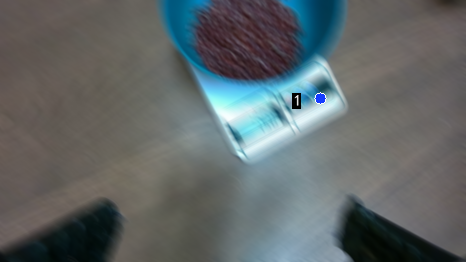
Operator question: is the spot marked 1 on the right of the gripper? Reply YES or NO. YES.
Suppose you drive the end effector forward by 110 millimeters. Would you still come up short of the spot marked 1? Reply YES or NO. YES.
